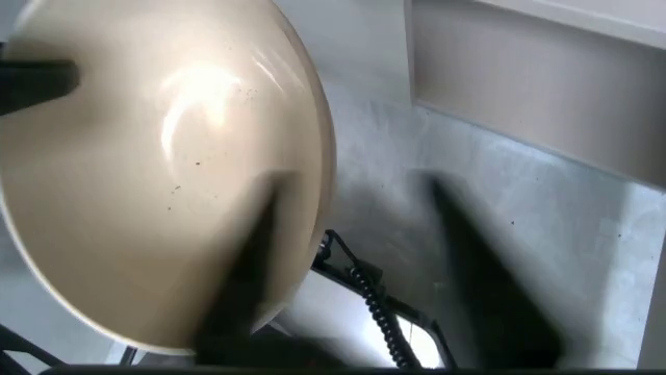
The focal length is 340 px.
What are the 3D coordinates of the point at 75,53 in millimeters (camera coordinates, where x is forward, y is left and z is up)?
(121, 93, 48)

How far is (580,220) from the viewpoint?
0.582 m

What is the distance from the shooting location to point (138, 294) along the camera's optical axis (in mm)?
131

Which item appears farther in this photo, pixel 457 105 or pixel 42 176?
pixel 457 105

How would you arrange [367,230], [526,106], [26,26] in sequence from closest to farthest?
[26,26], [526,106], [367,230]

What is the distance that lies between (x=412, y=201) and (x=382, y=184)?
6.7cm

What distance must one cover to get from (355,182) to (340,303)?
0.793 feet

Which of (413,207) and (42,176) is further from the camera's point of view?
(413,207)

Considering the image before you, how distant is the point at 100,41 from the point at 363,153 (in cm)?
58.4

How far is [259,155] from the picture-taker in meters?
0.138

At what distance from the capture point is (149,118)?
0.464 feet

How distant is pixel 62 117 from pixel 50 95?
13 mm

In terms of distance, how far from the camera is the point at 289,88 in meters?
0.122

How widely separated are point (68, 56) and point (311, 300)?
2.082ft

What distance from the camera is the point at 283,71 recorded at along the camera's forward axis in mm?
118

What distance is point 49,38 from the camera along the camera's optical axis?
0.115 m

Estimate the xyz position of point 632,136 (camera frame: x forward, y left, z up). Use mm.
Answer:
(467, -414, 68)

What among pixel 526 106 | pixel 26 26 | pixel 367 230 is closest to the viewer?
pixel 26 26

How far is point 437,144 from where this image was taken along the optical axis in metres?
0.649

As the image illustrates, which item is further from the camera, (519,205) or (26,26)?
(519,205)

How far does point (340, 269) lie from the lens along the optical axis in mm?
669

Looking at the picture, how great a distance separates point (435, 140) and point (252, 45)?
1.901 feet

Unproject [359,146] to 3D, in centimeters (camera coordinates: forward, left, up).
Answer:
(68.9, -5.5, 8.1)
